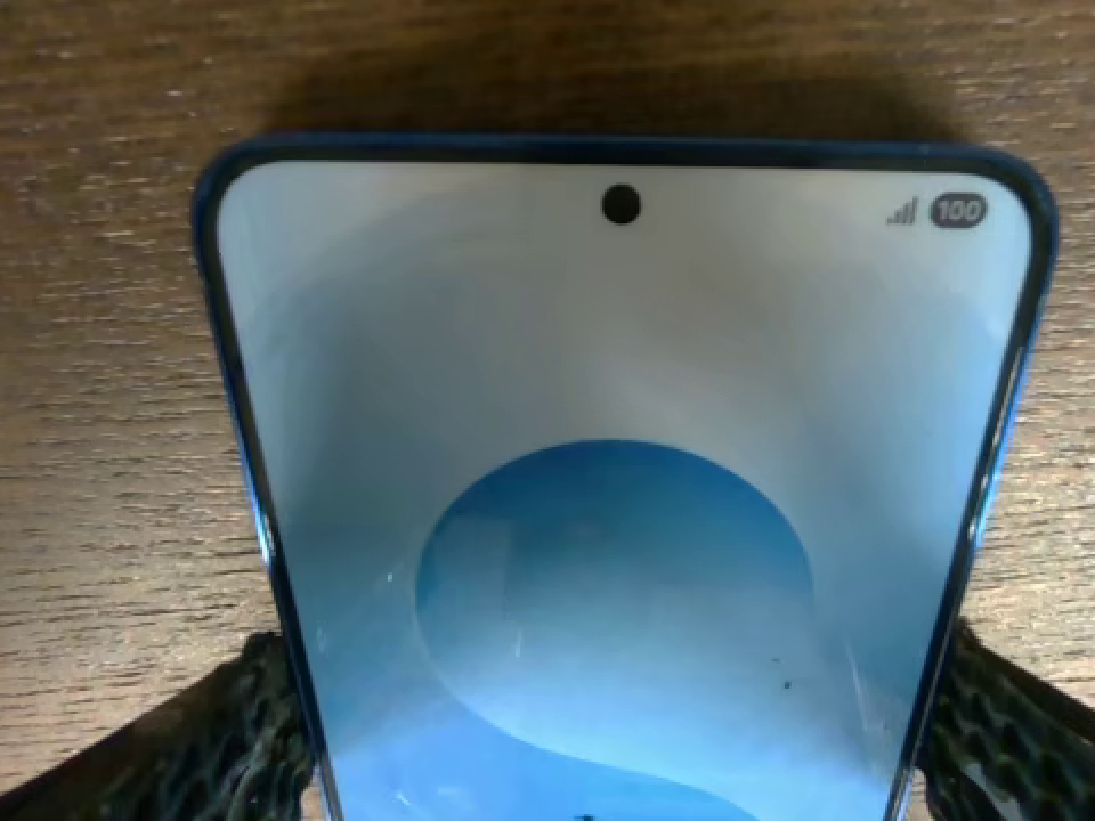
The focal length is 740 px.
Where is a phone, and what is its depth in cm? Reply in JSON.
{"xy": [623, 366], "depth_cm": 6.5}
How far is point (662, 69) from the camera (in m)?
0.07
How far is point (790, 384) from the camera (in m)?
0.07
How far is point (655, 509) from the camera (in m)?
0.07
